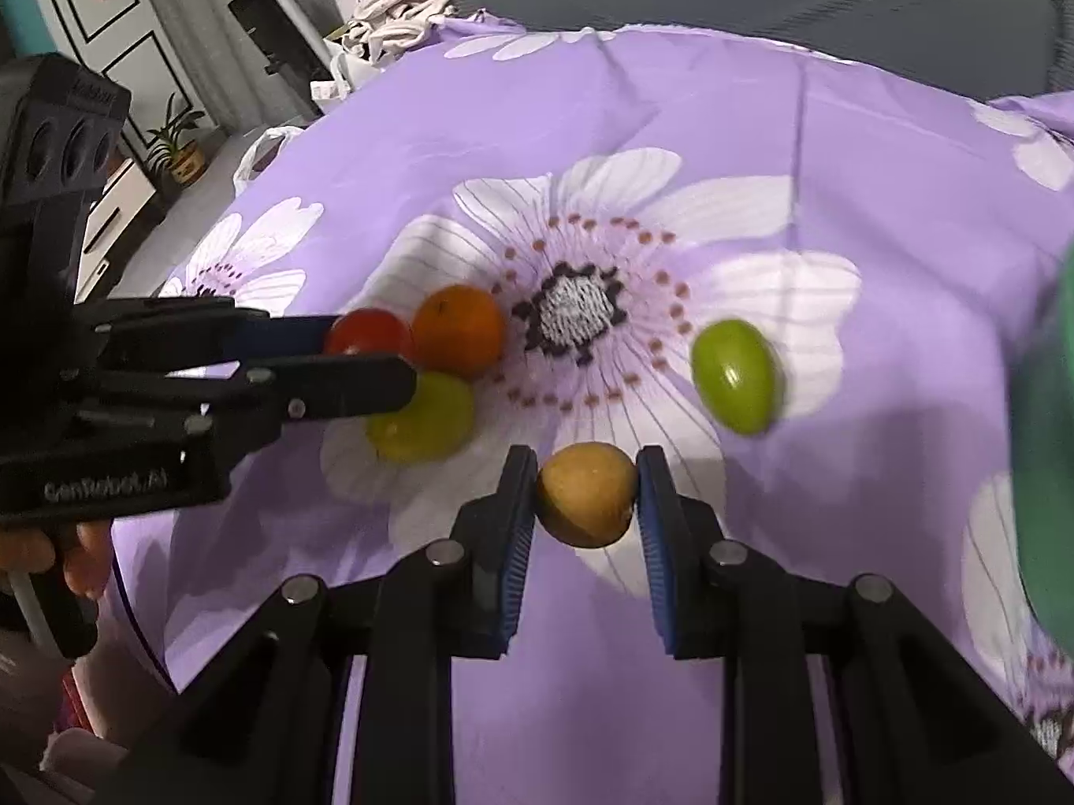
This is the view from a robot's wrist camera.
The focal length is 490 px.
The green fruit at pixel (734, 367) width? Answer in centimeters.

about 3.1 centimeters

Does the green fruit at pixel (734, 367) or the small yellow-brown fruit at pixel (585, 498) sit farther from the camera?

the green fruit

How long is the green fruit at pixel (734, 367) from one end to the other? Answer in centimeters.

about 4.4 centimeters

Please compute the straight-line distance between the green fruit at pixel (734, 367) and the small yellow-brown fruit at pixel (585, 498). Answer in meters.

about 0.087 meters

